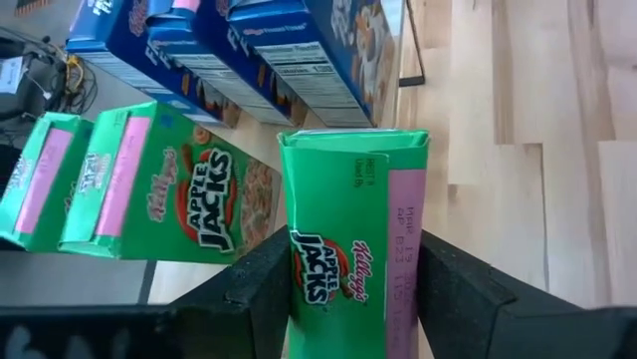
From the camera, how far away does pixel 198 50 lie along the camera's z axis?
17.2 centimetres

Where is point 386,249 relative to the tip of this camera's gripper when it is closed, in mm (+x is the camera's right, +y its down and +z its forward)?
(7, -2, -26)

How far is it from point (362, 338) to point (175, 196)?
0.380 ft

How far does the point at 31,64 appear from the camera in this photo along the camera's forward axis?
101.23 inches

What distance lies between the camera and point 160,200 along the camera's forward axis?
0.499 ft

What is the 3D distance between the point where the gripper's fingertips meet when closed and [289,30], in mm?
95

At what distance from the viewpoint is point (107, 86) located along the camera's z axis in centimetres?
220.7

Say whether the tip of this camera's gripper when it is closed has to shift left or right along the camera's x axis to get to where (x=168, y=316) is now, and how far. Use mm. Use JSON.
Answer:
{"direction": "left", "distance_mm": 27}

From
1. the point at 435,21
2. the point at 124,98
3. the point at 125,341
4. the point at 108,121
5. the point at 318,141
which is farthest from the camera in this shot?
the point at 124,98

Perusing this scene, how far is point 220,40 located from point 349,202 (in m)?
0.136

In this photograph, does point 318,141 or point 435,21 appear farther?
point 435,21

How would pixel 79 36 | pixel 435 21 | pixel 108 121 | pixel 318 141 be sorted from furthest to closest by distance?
pixel 435 21
pixel 79 36
pixel 108 121
pixel 318 141

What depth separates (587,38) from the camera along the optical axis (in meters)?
0.327

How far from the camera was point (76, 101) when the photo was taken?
91.09 inches

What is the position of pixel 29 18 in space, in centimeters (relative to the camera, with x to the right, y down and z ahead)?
(-274.7, -154.1, 301.0)

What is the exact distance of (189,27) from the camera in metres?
0.157

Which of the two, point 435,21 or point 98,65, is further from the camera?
point 435,21

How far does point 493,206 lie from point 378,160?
28.9cm

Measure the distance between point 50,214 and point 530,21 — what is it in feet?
1.515

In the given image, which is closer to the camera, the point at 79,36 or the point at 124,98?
the point at 79,36

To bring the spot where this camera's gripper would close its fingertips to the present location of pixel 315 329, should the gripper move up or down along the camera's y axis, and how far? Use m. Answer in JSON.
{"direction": "down", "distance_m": 0.022}

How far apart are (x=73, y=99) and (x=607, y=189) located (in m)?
2.980

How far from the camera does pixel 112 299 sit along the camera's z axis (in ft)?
5.383

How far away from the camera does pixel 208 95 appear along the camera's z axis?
0.823ft

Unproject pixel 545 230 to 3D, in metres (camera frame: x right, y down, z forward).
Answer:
(0.210, 0.045, 0.299)

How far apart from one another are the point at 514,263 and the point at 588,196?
0.090 metres

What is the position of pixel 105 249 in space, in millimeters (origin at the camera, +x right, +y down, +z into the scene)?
(-90, 28, 133)
